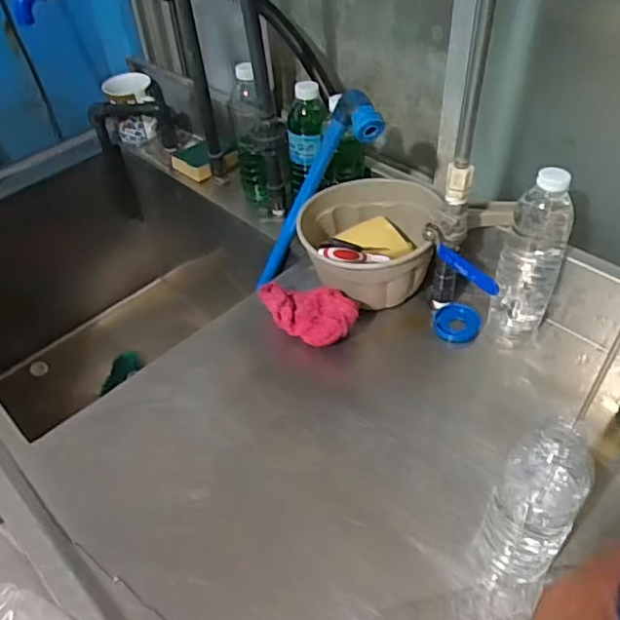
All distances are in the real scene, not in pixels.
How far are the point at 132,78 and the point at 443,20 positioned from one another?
22.78 inches

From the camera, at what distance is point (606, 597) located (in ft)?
0.982

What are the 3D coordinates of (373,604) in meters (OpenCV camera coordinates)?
(0.056, 0.260, 0.504)

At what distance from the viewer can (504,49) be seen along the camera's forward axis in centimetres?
67.8

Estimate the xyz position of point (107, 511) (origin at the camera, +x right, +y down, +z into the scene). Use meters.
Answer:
(-0.205, 0.204, 0.580)

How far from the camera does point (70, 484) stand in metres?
0.598

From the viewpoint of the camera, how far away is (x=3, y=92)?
3.999ft

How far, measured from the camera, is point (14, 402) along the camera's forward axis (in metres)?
1.102

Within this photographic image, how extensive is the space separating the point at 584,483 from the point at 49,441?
21.45 inches

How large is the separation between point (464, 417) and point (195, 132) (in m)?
0.766

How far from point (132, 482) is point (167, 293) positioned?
73.7 cm

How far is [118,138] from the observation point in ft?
3.635

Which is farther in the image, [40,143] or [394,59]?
[40,143]

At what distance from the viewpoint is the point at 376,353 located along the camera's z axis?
0.709m

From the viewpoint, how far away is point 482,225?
2.256 feet

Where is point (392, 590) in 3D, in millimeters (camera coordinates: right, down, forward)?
(74, 252, 514)

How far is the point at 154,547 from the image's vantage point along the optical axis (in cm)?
56.1

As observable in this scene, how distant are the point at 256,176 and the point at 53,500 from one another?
1.791ft

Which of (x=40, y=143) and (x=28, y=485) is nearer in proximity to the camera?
(x=28, y=485)

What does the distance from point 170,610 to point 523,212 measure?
51.8 centimetres

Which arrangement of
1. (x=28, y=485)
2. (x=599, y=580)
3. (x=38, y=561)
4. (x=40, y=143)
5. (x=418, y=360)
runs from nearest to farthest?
(x=599, y=580) < (x=38, y=561) < (x=28, y=485) < (x=418, y=360) < (x=40, y=143)

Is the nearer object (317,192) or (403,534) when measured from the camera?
(403,534)

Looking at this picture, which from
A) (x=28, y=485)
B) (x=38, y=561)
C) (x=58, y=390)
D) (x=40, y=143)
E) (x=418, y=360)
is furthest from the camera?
(x=40, y=143)
